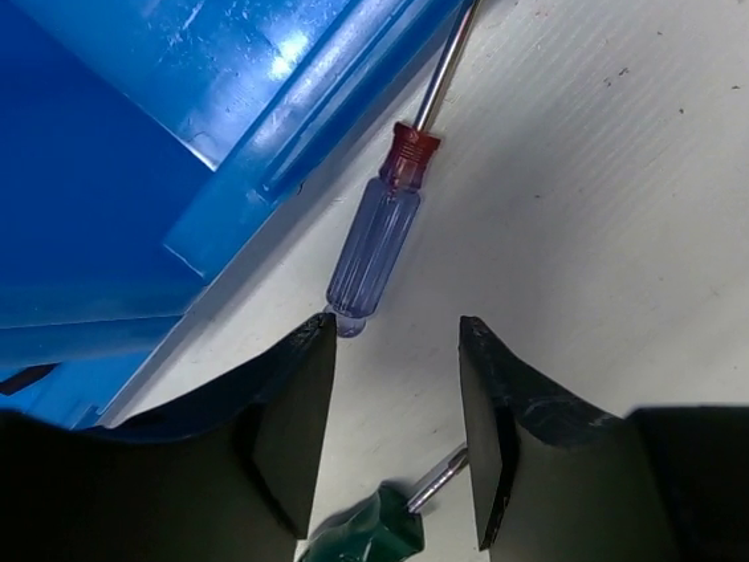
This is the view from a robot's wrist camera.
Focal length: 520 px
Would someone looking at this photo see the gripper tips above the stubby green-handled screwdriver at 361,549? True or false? true
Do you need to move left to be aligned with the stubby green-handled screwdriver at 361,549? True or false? true
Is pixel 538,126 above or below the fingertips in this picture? above
